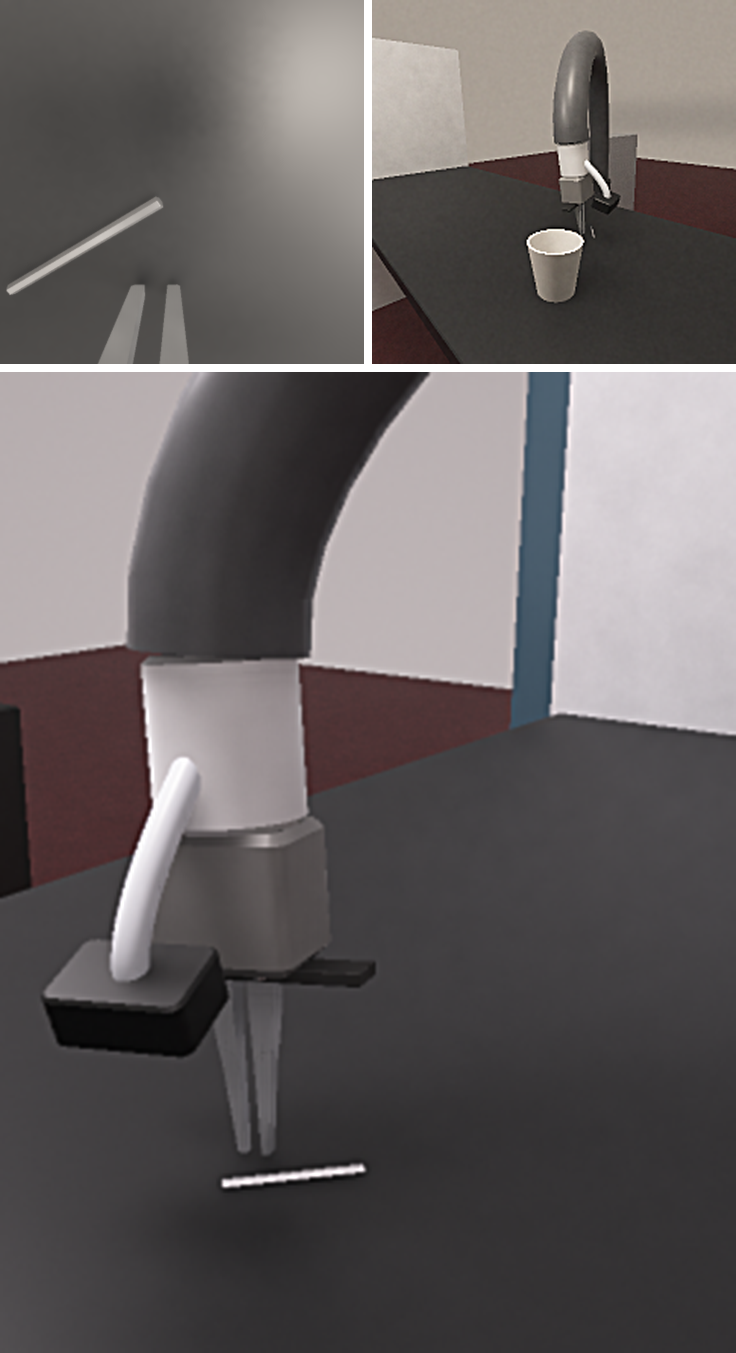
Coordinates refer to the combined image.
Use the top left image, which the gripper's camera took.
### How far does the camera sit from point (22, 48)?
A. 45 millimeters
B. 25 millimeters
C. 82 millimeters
C

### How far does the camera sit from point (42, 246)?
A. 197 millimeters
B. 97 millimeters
B

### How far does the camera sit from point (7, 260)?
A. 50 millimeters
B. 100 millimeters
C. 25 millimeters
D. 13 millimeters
B

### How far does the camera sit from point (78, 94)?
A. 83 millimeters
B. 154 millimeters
A

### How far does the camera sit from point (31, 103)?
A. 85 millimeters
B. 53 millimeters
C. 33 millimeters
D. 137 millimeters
A

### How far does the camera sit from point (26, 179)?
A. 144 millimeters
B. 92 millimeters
B

